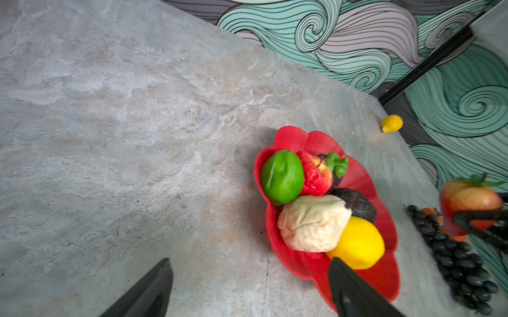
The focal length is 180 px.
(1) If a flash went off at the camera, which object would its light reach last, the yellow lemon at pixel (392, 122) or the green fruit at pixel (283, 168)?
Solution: The yellow lemon.
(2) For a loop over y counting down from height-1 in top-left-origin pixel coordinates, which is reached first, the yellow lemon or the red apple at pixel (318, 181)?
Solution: The red apple.
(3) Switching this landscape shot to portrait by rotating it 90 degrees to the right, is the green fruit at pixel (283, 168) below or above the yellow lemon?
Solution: Above.
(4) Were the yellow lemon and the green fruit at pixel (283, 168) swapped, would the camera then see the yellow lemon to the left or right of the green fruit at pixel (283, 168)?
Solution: Left.
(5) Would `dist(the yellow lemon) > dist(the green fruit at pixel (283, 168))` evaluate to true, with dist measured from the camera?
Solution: Yes.
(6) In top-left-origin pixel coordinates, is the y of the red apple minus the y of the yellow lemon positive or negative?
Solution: Positive.
